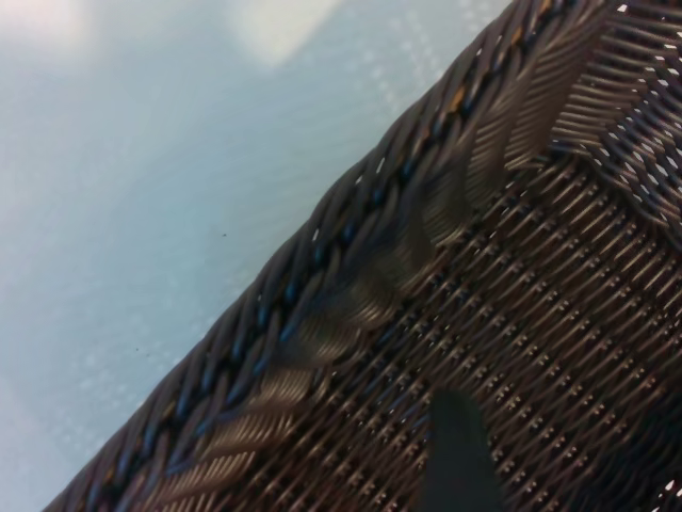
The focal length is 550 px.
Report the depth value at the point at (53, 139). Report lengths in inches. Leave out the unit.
8.0

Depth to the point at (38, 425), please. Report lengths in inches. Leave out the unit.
8.0

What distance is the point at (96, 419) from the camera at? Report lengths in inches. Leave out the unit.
8.0

